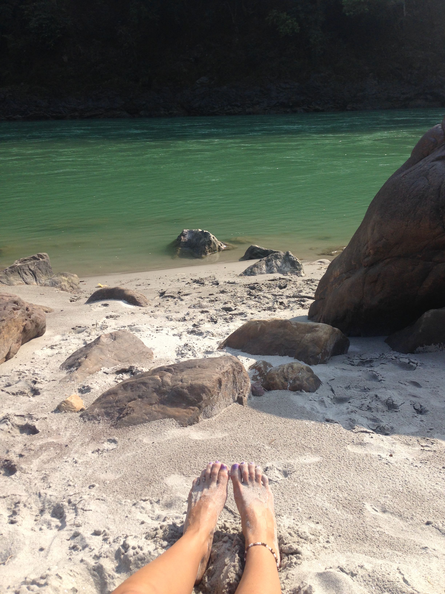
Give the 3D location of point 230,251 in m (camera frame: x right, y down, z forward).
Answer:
(0.12, -0.63, 6.92)

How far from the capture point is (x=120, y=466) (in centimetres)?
211

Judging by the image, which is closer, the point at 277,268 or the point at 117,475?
the point at 117,475

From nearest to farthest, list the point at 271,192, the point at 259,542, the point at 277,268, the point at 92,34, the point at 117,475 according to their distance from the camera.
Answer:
the point at 259,542 < the point at 117,475 < the point at 277,268 < the point at 271,192 < the point at 92,34

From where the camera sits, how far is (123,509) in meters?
1.88

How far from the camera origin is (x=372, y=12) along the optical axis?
30.0 m

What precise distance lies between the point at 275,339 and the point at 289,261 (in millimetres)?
2415

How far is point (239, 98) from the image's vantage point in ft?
92.3

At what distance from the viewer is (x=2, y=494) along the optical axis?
195cm

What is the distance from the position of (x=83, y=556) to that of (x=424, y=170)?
2.77 metres

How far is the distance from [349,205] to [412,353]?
6.54 meters

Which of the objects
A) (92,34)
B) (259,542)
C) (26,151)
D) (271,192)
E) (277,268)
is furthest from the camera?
(92,34)

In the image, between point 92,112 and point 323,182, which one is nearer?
point 323,182

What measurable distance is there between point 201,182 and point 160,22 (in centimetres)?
2648

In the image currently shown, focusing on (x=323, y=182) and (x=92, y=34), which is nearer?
(x=323, y=182)

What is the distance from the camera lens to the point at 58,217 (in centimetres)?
898

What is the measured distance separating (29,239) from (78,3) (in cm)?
3322

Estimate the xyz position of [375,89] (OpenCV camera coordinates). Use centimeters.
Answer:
(862, -1171, 2803)

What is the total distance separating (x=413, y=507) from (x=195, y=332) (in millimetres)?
2003

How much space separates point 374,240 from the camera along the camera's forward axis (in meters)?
3.22

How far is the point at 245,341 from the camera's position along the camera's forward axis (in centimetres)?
328

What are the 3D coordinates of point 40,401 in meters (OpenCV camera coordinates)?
(-0.97, 0.55, 2.63)

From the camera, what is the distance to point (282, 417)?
245 centimetres
